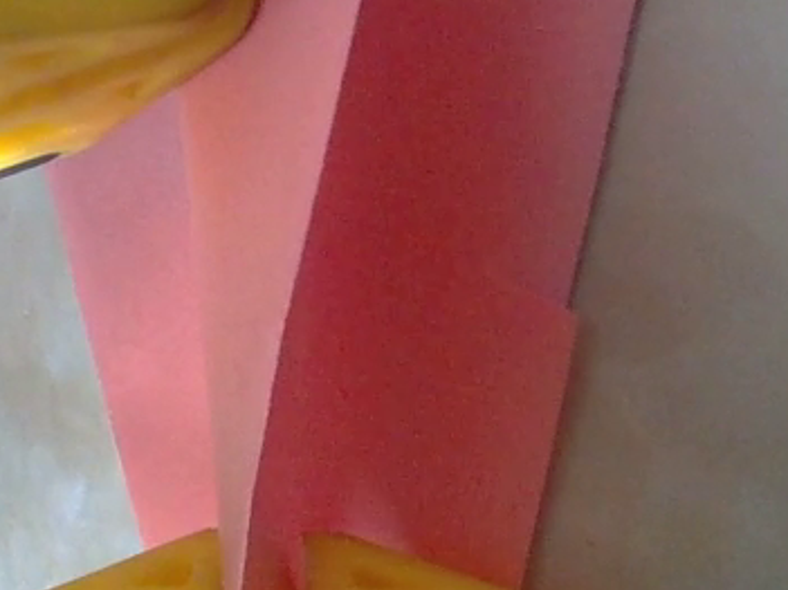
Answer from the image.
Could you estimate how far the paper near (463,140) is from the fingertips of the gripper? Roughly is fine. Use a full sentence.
The paper near (463,140) lies roughly 5 centimetres from the fingertips.

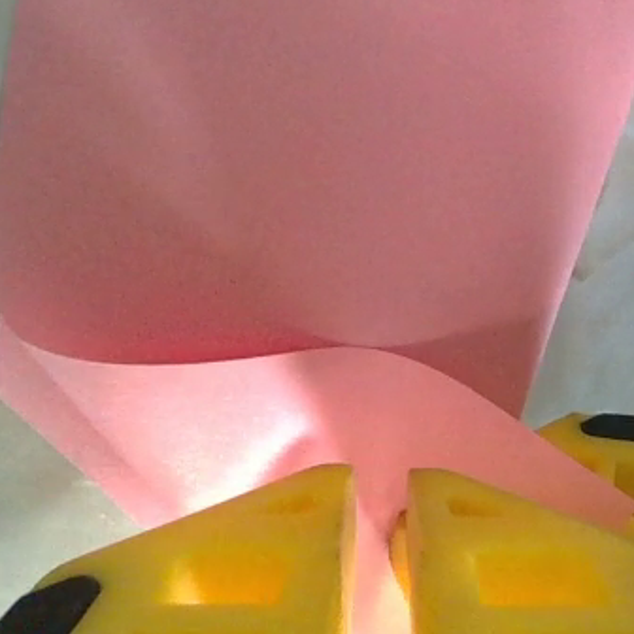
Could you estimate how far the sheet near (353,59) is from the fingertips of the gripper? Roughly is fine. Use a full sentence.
The sheet near (353,59) lies roughly 6 centimetres from the fingertips.

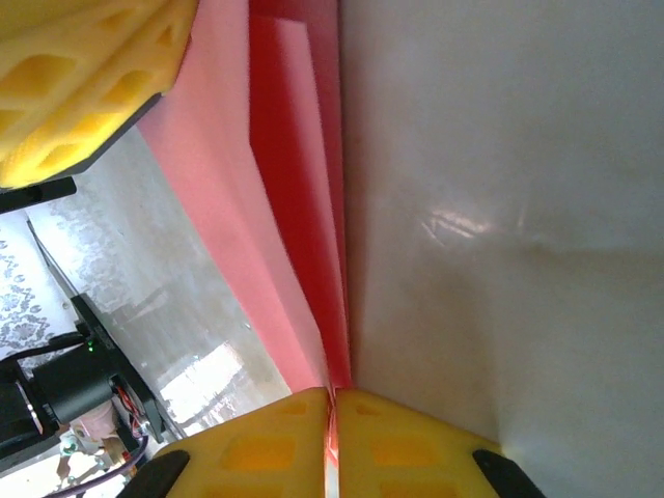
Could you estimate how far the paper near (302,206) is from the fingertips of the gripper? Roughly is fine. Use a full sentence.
The paper near (302,206) lies roughly 5 centimetres from the fingertips.

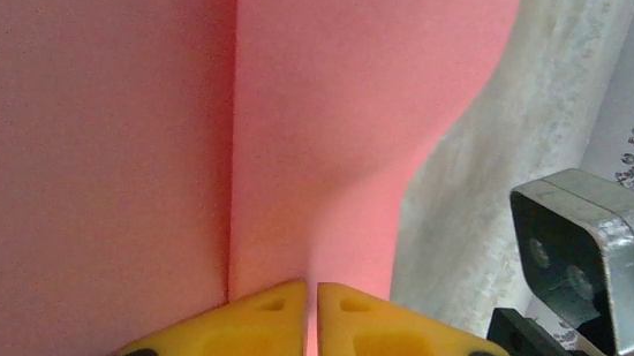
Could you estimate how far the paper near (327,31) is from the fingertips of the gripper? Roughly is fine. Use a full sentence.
The paper near (327,31) lies roughly 6 centimetres from the fingertips.

